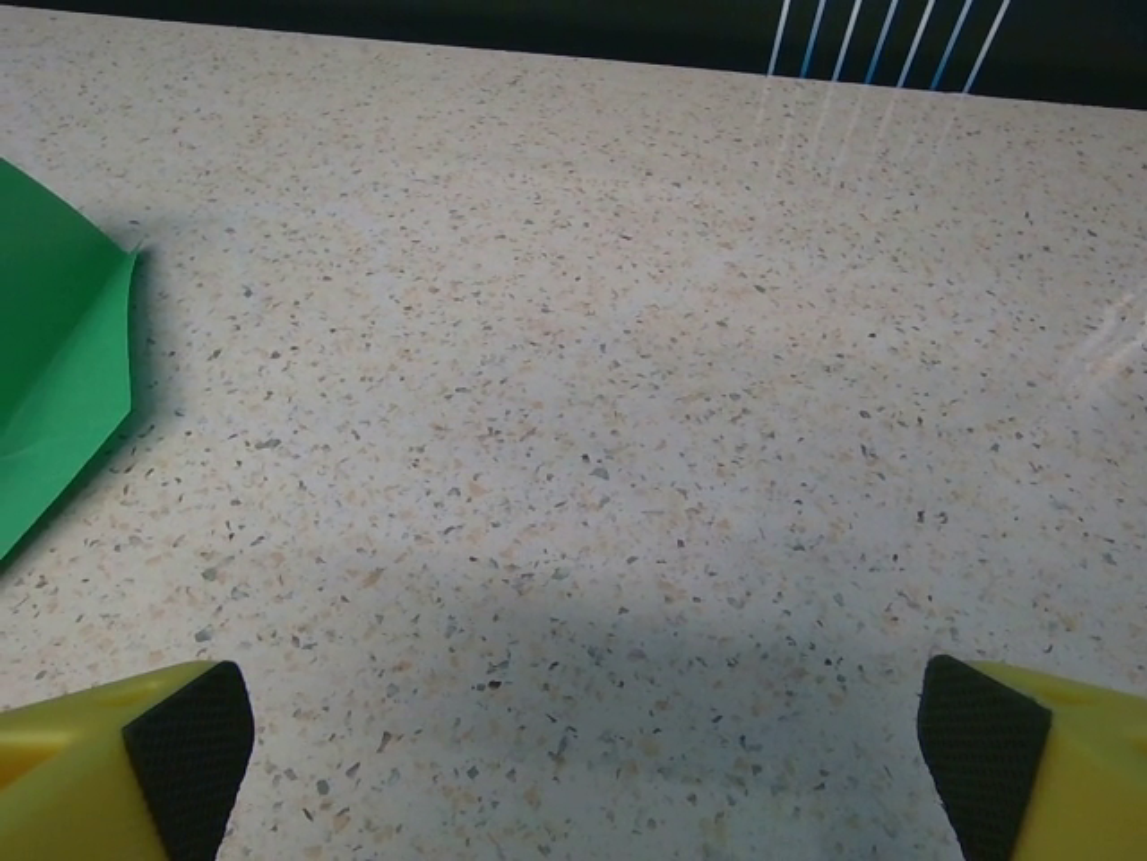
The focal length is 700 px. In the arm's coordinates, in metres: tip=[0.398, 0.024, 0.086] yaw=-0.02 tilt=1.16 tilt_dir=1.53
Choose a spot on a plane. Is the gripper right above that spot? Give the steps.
Plane: at (56, 413)
Where the gripper would land: (569, 826)
Error right in the picture ≈ -0.156 m
Error up in the picture ≈ 0.109 m
Picture right, in the arm's axes = (cos(yaw), sin(yaw)) = (cos(-0.02), sin(-0.02)) = (1.000, -0.020)
Picture up, in the arm's axes = (-sin(yaw), cos(yaw)) = (0.020, 1.000)
Move = error right · picture right + error up · picture up = -0.156 · (1.000, -0.020) + 0.109 · (0.020, 1.000) = (-0.154, 0.112) m
Goal = tip + move = (0.398, 0.024) + (-0.154, 0.112) = (0.244, 0.136) m
Distance to move = √((-0.154)² + 0.112²) = 0.190 m
Lined up (within 0.02 m)? 0.190 ≥ 0.02, so no
